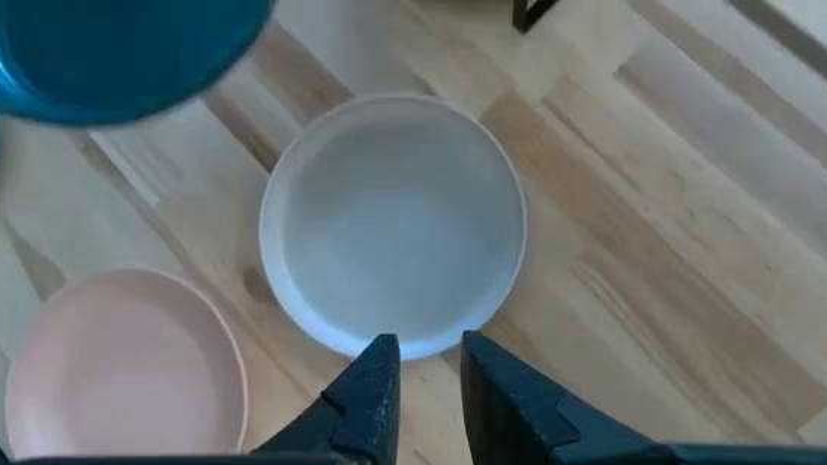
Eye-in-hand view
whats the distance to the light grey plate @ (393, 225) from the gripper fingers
approx. 10.0 in

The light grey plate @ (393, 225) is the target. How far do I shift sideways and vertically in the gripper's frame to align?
left: 0.2 in / down: 1.5 in

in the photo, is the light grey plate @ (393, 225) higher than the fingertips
yes

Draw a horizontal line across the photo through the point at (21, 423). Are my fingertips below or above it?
above

